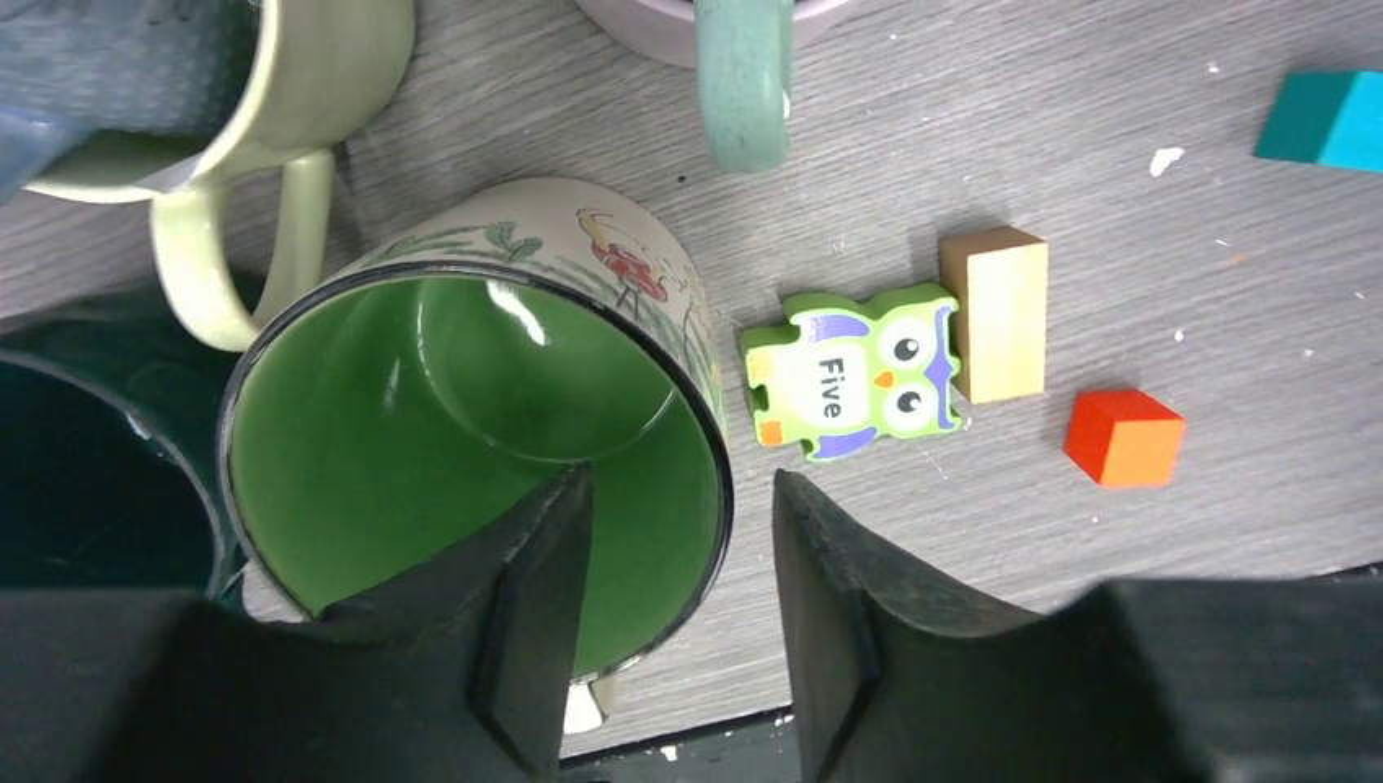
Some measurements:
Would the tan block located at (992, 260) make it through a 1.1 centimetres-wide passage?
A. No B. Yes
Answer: A
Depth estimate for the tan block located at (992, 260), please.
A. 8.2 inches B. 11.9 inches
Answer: A
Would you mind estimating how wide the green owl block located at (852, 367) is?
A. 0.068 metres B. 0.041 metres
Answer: A
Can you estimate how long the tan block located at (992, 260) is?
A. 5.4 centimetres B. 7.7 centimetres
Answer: A
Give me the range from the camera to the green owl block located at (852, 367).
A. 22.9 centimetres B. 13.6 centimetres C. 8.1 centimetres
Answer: A
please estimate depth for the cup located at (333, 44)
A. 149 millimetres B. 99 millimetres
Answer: A
